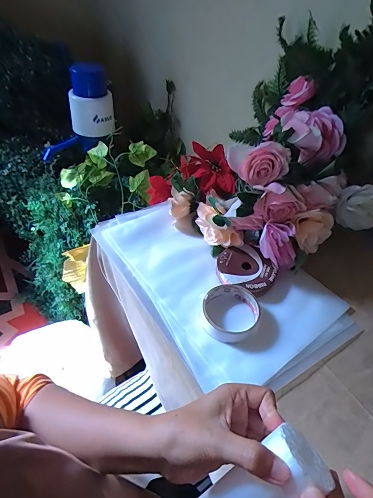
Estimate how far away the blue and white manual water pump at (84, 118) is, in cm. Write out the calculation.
Endpoints: (80, 62), (49, 160)
True size ≈ 26.8 cm
Apparent size = √((80 - 49)² + (160 - 62)²) = 103 px
Focal length ≈ 310 px
Distance = focal length × true size / apparent size = 310 × 26.8 / 103 = 80.7 cm
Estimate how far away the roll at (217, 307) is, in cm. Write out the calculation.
Endpoints: (201, 314), (261, 314)
True size ≈ 8.5 cm
Apparent size = 261 - 201 = 60 px
Distance = focal length × true size / apparent size = 310 × 8.5 / 60 = 43.9 cm
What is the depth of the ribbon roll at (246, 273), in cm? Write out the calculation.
Endpoints: (216, 257), (275, 280)
True size ≈ 10.0 cm
Apparent size = √((275 - 216)² + (280 - 257)²) = 63 px
Distance = focal length × true size / apparent size = 310 × 10.0 / 63 = 49.2 cm
